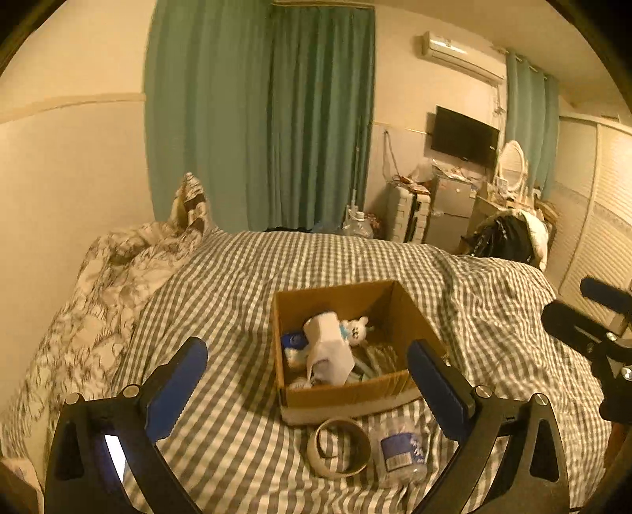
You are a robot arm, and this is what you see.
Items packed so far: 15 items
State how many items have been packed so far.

15 items

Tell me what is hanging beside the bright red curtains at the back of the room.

The curtains are actually green, not bright red, and a dark screen and an air conditioner are on the wall beside them.

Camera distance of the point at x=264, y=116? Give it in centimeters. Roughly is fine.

~188 cm

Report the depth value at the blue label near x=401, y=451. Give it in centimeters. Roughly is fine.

~21 cm

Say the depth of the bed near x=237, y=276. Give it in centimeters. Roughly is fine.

~56 cm

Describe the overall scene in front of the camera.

The view is of a bedroom, with a bed covered in checked fabric filling the foreground and several items resting on it between dark gripper fingers. Behind the bed are long curtains, a wall-mounted screen, an air conditioner and some furniture and luggage.

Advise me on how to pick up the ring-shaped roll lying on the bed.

Grip it gently across its rim, with one finger inside the hole and the other outside.

